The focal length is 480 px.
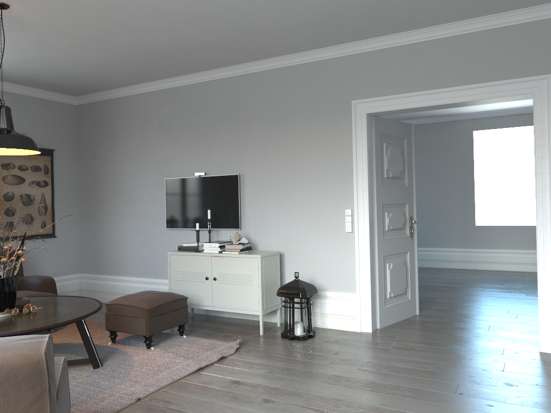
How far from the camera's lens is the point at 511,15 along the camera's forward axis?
12.6 ft

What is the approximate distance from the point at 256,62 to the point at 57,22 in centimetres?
195

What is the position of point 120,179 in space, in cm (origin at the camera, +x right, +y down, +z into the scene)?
(-199, -31, 612)

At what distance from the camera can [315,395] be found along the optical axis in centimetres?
306

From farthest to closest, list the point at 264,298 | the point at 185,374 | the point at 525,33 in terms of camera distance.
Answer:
the point at 264,298
the point at 525,33
the point at 185,374

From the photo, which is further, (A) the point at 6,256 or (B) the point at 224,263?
(B) the point at 224,263

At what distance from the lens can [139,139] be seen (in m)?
5.94

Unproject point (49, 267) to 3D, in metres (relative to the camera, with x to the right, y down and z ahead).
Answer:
(-2.89, 0.82, 6.10)

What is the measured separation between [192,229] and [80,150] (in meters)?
2.21

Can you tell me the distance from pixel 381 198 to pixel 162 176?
2654mm

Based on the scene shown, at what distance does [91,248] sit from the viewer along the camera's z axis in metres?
6.39

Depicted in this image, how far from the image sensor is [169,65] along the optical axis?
5094mm

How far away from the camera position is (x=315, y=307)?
474 cm

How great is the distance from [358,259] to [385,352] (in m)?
0.93

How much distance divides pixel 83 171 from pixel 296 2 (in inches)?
163

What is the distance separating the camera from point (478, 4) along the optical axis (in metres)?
3.69

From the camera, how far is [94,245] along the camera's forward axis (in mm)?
6361

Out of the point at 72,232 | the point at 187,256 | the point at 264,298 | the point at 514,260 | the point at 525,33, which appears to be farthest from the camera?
the point at 514,260

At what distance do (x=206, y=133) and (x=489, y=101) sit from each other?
9.66 feet

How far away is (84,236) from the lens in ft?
21.2

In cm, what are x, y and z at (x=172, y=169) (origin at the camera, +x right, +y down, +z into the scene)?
(-122, -41, 568)

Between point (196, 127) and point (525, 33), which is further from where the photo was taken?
point (196, 127)

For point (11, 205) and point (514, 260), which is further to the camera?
point (514, 260)
